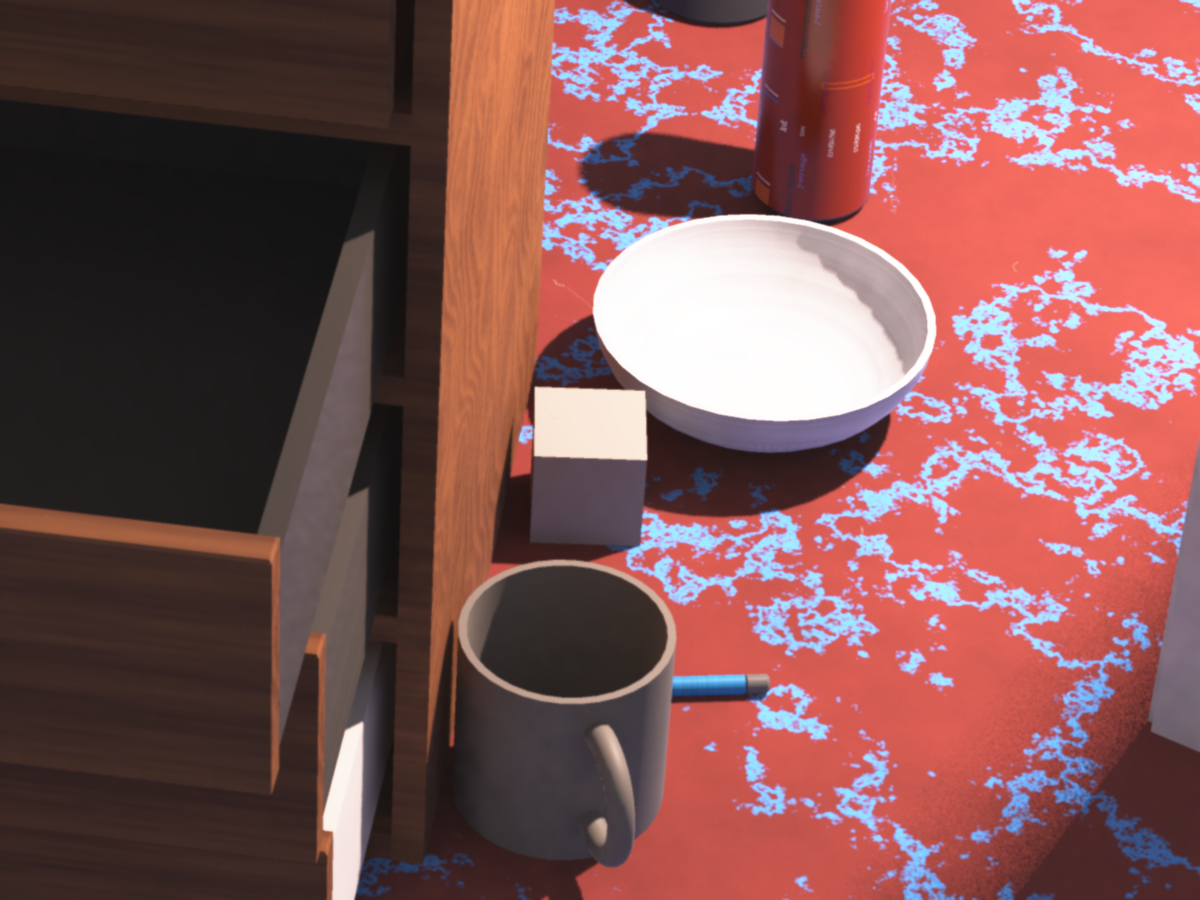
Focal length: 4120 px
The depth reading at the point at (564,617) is 1.53m.
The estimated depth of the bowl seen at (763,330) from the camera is 1.75m.
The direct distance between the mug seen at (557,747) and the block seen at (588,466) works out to 0.18m.
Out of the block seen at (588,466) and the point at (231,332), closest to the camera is the point at (231,332).
